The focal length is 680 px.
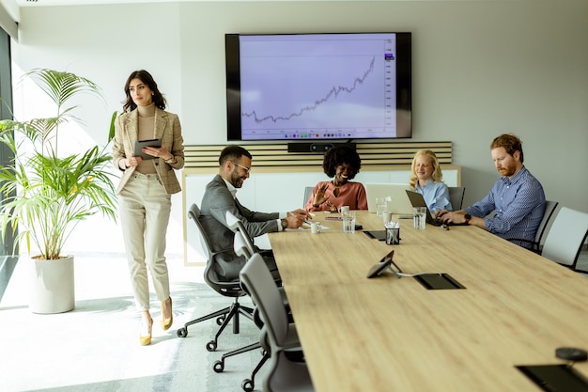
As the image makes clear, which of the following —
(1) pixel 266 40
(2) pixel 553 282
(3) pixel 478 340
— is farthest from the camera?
(1) pixel 266 40

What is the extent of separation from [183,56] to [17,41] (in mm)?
1920

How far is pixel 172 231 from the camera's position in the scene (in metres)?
8.02

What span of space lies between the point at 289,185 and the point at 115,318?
9.05ft

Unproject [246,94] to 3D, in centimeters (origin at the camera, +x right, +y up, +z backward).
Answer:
(-53, 113, -753)

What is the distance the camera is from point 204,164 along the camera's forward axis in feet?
25.0

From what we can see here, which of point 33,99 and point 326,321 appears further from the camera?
point 33,99

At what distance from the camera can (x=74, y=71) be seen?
7.82m

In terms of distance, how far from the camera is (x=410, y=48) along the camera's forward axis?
753 centimetres

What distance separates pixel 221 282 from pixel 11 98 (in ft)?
15.1

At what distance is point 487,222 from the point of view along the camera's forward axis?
482cm

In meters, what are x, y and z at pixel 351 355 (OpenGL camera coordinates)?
(0.17, -0.48, -2.04)

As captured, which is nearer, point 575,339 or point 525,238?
point 575,339

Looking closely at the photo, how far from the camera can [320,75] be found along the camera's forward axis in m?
7.54

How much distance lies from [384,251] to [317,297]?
3.65 feet

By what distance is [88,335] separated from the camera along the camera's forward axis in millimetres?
4906

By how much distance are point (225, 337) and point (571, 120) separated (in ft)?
16.9

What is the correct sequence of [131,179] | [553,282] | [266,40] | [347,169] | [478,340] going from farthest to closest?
[266,40]
[347,169]
[131,179]
[553,282]
[478,340]

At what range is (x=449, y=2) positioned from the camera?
7.64 metres

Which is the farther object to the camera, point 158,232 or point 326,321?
point 158,232

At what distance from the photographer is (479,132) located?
25.6 ft

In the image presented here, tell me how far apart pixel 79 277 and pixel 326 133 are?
3.06 m

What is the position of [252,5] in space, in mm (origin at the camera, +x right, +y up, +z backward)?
(-464, 2117, -7527)
